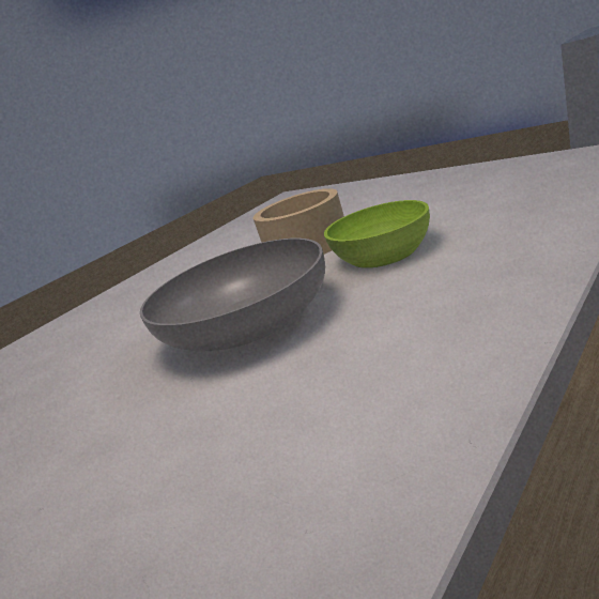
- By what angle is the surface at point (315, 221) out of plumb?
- 0°
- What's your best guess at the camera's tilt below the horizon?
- 22°
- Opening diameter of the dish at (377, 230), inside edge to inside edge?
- 3.5in
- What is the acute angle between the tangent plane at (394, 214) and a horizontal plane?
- 73°
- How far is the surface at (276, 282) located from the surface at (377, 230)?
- 4.6in
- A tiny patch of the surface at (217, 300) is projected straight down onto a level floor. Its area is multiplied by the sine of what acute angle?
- 57°
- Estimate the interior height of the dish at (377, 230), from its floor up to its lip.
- 1.1in
